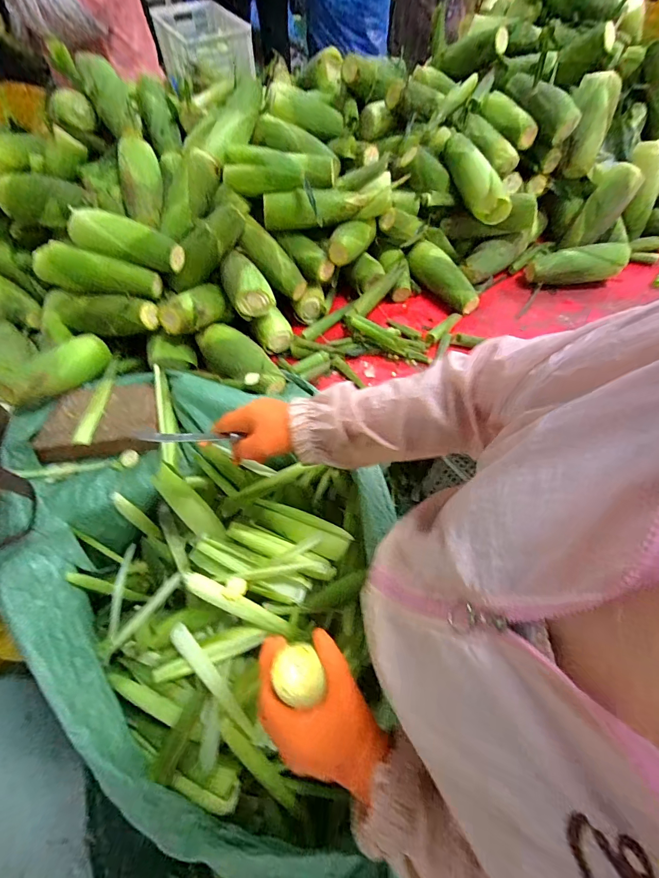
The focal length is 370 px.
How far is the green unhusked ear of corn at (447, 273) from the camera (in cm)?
81.6
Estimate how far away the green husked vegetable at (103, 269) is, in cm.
66.8
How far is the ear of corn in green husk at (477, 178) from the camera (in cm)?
78.2
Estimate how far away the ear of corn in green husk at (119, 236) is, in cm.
66.3
